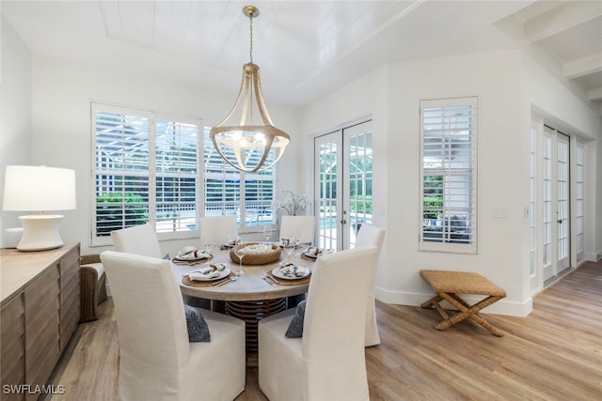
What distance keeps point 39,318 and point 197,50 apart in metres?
2.70

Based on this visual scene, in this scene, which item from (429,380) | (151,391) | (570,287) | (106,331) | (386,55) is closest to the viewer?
(151,391)

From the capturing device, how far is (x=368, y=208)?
11.4ft

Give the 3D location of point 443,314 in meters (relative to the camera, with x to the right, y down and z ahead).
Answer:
(1.39, 1.11, 2.51)

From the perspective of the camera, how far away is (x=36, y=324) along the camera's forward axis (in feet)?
4.98

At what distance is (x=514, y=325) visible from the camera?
252 cm

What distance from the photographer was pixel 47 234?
2.13 m

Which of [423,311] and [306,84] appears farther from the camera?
[306,84]

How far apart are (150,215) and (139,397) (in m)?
2.49

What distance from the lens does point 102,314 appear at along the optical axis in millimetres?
2736

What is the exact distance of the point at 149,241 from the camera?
2.34m

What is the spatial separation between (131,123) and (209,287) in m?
2.86

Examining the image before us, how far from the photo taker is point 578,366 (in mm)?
1926

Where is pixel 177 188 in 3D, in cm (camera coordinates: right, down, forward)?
(-176, -17, 364)

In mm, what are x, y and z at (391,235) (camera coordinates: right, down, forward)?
(1069, 410, 3020)

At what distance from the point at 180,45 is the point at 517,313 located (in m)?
4.54

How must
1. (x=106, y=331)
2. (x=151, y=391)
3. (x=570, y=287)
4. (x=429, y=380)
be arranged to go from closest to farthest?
1. (x=151, y=391)
2. (x=429, y=380)
3. (x=106, y=331)
4. (x=570, y=287)

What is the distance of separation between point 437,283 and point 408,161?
53.3 inches

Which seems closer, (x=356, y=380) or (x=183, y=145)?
(x=356, y=380)

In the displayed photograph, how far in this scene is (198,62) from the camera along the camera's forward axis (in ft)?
10.00

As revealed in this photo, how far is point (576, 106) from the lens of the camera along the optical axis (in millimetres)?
3834

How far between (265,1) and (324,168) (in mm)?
2613

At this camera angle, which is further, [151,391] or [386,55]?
[386,55]
